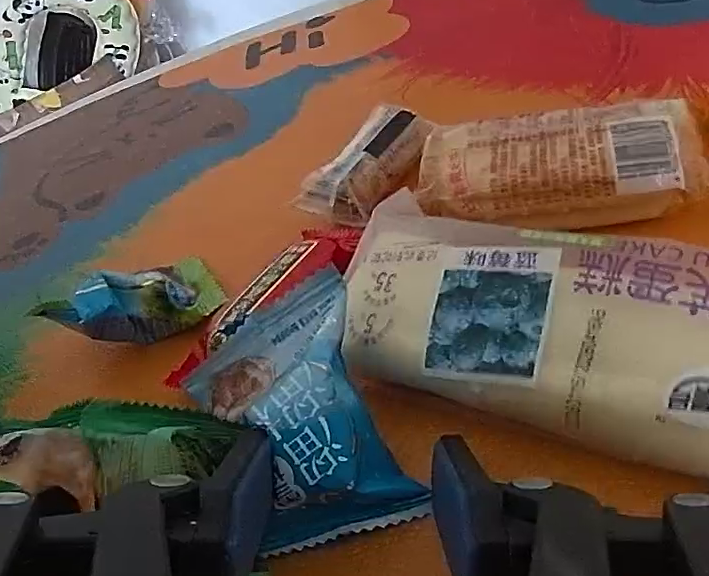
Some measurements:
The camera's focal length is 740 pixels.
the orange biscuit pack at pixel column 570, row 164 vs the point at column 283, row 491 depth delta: 5.6 cm
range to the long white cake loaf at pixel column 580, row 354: 14.9 cm
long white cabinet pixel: Can't see any long white cabinet
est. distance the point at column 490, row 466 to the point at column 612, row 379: 3.7 cm
